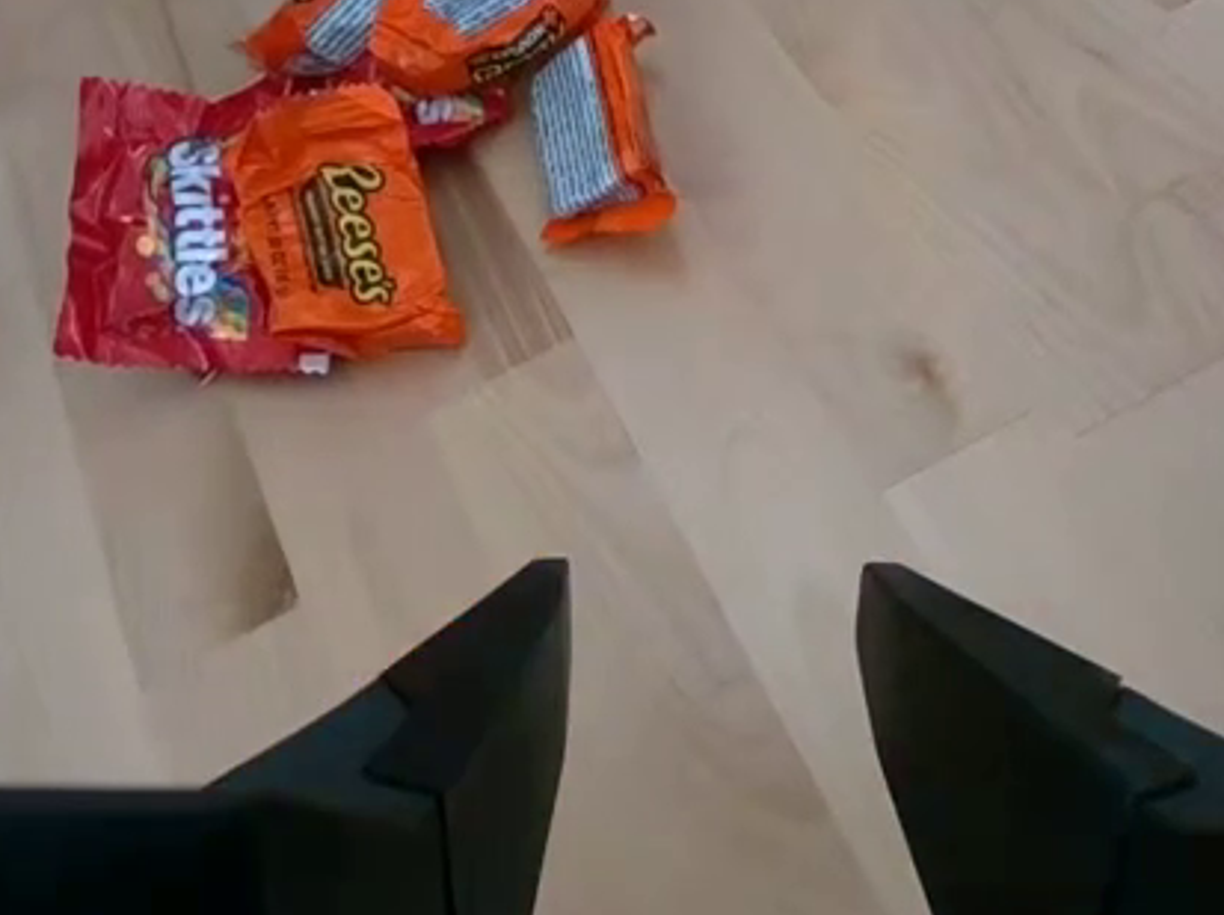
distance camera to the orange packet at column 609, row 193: 252 mm.
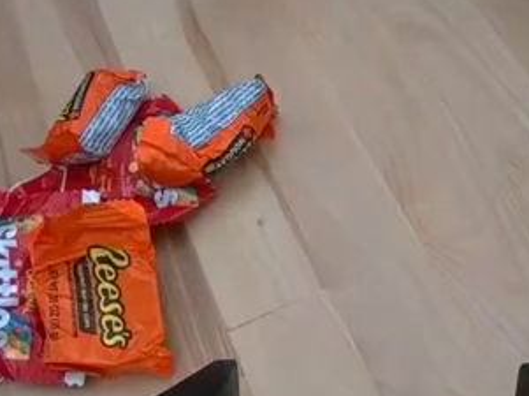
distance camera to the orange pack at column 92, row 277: 230 mm.
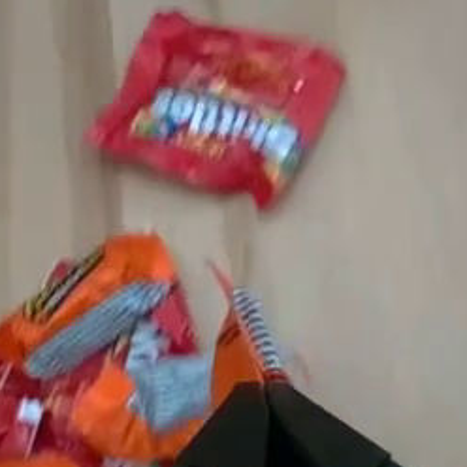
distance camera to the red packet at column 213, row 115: 230 mm.
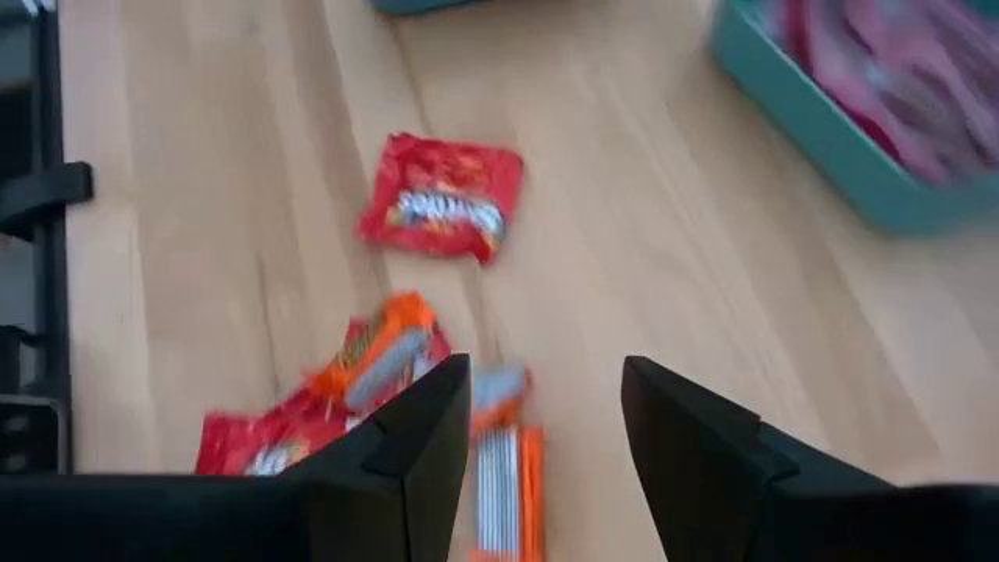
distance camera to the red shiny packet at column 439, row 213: 279 mm.
